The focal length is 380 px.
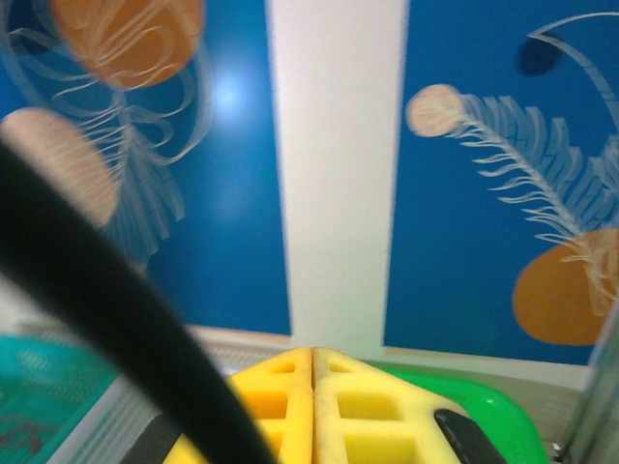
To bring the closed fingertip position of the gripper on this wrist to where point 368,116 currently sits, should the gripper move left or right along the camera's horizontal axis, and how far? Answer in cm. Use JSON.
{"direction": "right", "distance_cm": 6.0}

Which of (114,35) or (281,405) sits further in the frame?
(114,35)

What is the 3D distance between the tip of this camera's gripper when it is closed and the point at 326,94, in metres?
0.33

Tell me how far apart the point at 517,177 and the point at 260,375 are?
0.38 m

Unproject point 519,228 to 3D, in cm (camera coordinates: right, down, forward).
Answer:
(22.7, -0.4, 40.3)

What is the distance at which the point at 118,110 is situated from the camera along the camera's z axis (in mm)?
424

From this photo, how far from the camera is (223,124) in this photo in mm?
410

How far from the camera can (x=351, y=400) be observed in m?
0.07

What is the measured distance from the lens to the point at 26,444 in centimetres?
53.3

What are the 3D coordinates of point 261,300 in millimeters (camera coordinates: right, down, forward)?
(-62, 92, 513)

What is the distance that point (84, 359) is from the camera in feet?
1.80

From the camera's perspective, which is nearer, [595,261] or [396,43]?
[396,43]

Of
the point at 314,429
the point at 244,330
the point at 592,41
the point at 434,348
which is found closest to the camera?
the point at 314,429

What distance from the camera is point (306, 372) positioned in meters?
0.08

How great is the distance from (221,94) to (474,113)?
25.4 cm

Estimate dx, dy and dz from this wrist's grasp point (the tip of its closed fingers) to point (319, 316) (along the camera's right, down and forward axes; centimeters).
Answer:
(1.5, 7.9, 41.4)

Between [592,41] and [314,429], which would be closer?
[314,429]

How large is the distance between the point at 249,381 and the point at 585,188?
42.1cm

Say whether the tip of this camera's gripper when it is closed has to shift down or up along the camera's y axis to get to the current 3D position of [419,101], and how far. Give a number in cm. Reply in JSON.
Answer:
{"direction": "up", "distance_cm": 16.0}

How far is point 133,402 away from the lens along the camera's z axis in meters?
0.51

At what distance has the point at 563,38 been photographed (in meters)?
0.32

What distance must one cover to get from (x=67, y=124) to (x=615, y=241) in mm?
621

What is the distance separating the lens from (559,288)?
427 mm

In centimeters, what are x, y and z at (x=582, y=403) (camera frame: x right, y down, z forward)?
(35.4, 22.1, 48.4)

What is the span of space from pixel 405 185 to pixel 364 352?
248 mm

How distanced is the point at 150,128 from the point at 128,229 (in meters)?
0.15

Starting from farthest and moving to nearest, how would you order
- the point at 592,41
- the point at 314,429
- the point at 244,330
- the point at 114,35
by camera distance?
the point at 244,330, the point at 114,35, the point at 592,41, the point at 314,429
